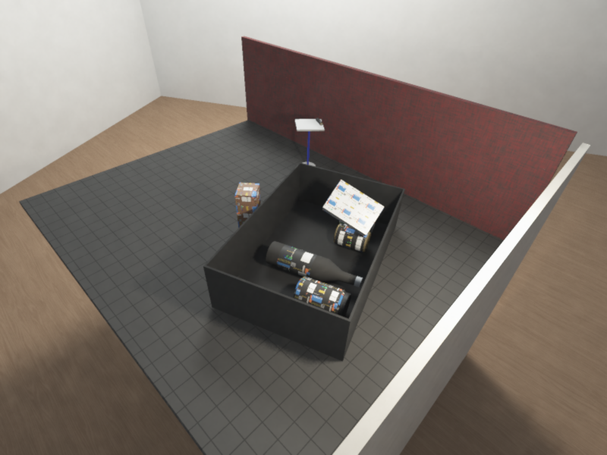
The bottle at (308, 265) sits 1082 mm from the camera.
In the real scene, the surface at (195, 453) and the surface at (246, 235) are separated by 896 mm, point to point.
The can at (350, 238) lies at roughly 1192 mm from the camera.
The real-world distance between the jar at (322, 296) and the box at (353, 208) is approximately 313 mm.
The box at (353, 208) lies at roughly 1134 mm from the camera.
The jar at (322, 296) sits 974 mm from the camera.
